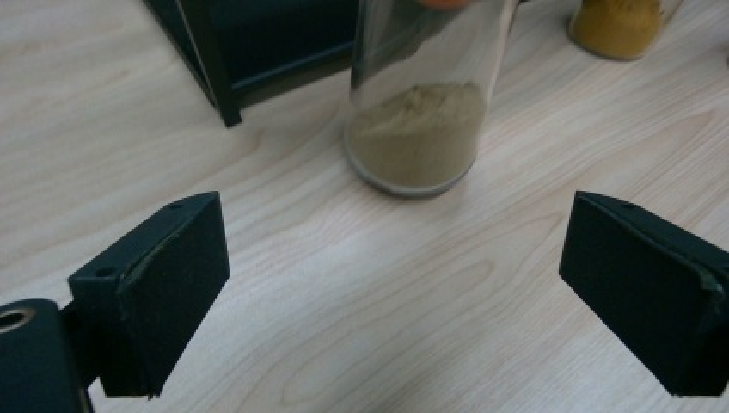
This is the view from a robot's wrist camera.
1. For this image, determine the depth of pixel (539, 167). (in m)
roughly 0.15 metres
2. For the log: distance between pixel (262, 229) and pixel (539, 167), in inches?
roughly 4 inches
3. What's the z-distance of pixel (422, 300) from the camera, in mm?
roughly 118 millimetres
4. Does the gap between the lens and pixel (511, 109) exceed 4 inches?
yes
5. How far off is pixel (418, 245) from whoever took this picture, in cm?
roughly 13 centimetres
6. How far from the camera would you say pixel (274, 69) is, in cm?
roughly 15 centimetres
